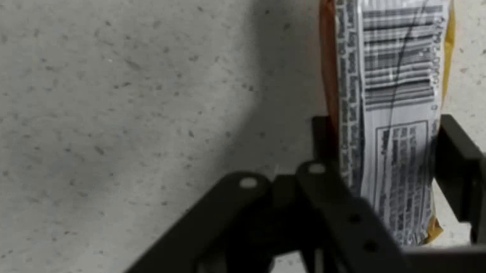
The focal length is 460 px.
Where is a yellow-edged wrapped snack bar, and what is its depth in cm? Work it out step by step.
Position in the image: (402, 57)
Edge pixels: (325, 93), (443, 84)
Apparent size = √((443 - 325)² + (93 - 84)²) = 118 px
Real size ≈ 3.7 cm
Distance from the camera = focal length × real size / apparent size = 460 × 3.7 / 118 = 14.4 cm
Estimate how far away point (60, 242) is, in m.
0.228
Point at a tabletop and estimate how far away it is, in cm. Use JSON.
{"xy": [79, 64], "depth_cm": 19.6}
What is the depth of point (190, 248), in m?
0.097
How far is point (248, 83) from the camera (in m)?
0.200
